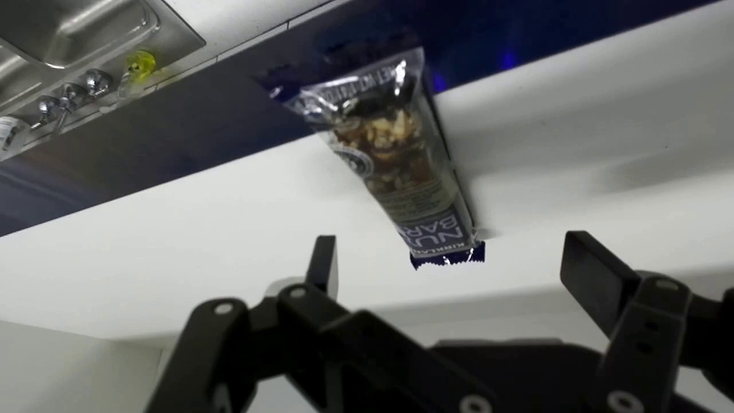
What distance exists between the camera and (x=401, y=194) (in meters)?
0.167

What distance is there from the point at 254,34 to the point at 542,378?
37.94 inches

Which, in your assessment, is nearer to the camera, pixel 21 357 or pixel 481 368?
pixel 481 368

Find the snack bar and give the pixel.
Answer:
[401, 160]

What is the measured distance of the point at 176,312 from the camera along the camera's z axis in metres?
0.390

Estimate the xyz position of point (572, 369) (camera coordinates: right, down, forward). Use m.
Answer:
(0.043, 0.035, 0.089)

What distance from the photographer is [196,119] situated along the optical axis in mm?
208

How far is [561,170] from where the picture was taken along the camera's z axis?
18.6 cm

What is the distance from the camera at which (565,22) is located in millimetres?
134

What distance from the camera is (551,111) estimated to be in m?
0.153

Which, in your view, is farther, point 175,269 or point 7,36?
point 7,36

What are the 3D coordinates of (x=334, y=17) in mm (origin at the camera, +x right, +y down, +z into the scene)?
(-16, -86, 191)

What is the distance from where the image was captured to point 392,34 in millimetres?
170

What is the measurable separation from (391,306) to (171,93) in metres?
0.248

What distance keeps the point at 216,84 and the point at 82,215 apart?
0.324 feet

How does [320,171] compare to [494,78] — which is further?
[320,171]

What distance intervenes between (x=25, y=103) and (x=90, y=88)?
207 millimetres

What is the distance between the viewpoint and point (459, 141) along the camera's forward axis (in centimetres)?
16.8
